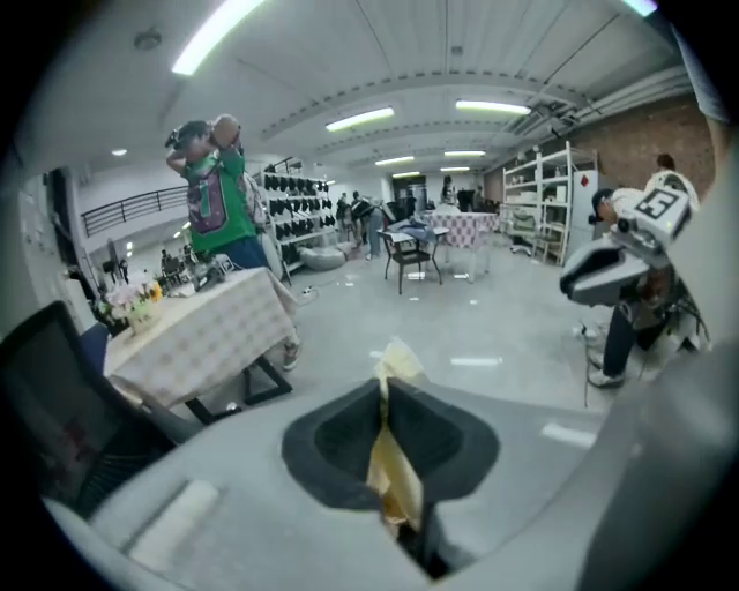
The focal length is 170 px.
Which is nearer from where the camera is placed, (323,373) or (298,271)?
(323,373)

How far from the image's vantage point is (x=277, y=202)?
2.53 m

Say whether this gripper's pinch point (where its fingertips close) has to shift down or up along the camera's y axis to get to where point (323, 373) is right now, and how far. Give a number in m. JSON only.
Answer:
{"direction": "down", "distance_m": 0.488}

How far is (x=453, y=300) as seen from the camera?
1.72 meters

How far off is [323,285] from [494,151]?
21.130ft

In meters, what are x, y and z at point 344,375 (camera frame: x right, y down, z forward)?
(-0.219, 0.539, 1.039)

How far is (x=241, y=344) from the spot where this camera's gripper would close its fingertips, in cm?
69.1

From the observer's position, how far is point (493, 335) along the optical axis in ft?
3.87

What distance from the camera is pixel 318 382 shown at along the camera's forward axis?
0.99 metres

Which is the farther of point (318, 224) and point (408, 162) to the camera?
point (408, 162)

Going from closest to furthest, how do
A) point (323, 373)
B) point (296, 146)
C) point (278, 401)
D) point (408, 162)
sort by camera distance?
1. point (278, 401)
2. point (323, 373)
3. point (296, 146)
4. point (408, 162)

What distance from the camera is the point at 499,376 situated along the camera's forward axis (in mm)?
865

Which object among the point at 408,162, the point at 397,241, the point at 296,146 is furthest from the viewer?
the point at 408,162

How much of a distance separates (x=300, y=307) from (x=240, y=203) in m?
1.37

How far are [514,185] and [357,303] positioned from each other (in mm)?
5107

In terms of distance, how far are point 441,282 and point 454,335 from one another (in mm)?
1002

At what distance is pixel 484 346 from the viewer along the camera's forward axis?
109.9 centimetres

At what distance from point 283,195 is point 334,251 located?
1417mm

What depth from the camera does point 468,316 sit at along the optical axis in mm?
1439

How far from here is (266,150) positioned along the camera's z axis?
2.75 meters

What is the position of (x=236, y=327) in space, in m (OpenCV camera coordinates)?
(-0.518, 0.130, 0.522)

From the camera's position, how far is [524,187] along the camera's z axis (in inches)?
124.50

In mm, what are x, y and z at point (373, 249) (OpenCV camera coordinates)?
(-110, -861, 3516)

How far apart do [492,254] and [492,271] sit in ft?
3.46

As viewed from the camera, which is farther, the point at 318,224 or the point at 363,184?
the point at 363,184

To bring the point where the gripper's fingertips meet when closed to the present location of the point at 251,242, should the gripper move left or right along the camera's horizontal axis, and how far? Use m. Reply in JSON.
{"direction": "left", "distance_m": 0.711}

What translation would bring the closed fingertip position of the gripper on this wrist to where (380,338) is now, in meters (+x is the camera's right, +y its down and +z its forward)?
(0.004, 0.314, 1.216)
